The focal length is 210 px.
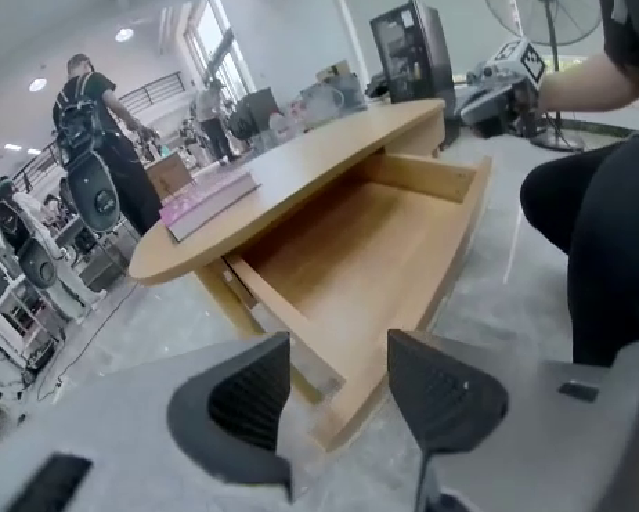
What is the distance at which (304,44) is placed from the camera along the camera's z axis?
201.5 centimetres

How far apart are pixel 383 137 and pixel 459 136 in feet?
5.529

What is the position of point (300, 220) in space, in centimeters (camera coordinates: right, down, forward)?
(-3.7, -6.9, 40.5)

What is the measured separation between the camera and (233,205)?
12.04 inches

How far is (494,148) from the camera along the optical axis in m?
1.039

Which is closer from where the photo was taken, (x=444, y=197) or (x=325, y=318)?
(x=325, y=318)

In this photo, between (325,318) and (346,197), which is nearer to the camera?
(325,318)

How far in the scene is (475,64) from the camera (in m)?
1.142

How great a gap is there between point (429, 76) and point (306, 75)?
2.247 m

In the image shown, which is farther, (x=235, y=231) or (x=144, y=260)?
(x=144, y=260)

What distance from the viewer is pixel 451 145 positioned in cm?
126.8

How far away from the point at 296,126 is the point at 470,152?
2.130 metres

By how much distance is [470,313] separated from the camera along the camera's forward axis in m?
0.473

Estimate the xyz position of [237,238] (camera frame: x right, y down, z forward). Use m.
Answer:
(-0.091, -0.018, 0.224)

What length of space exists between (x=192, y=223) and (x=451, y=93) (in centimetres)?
186.9

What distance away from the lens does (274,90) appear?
3.059 meters

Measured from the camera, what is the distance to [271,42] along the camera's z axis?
2284 mm
